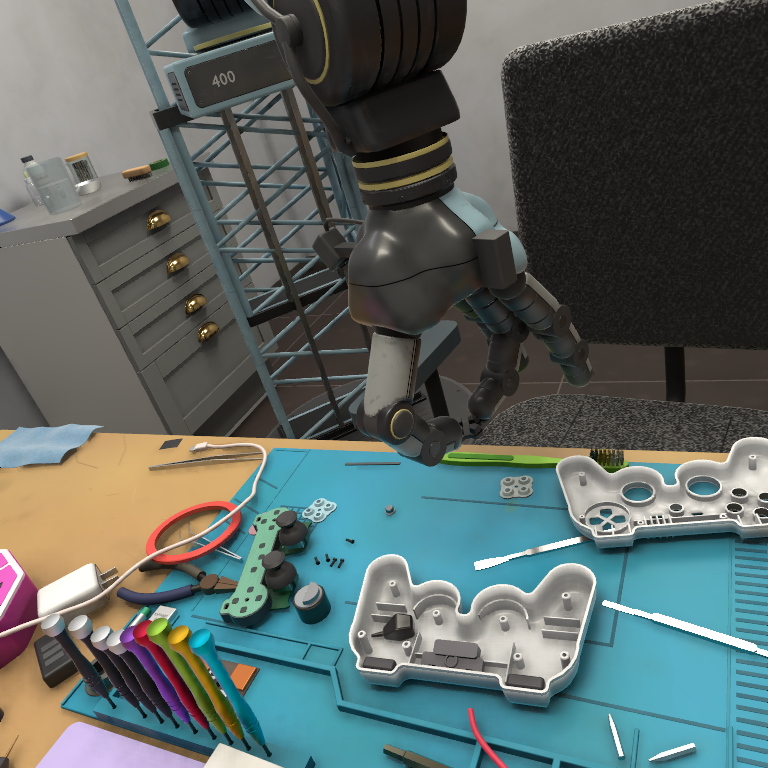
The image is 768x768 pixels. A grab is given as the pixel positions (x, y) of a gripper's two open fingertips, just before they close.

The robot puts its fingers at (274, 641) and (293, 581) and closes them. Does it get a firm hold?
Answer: No

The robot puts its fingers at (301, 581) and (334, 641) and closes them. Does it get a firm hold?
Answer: No

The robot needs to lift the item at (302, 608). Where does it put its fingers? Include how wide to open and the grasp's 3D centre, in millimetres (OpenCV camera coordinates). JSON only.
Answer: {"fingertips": [[285, 625], [343, 593]], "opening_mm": 46, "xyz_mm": [-50, 163, 481]}

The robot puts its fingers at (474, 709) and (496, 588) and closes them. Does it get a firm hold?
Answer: Yes

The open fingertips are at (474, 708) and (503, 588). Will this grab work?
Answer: Yes

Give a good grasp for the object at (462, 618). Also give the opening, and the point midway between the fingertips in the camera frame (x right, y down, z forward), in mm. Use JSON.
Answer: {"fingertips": [[442, 701], [469, 589]], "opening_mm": 84, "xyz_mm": [47, 164, 425]}

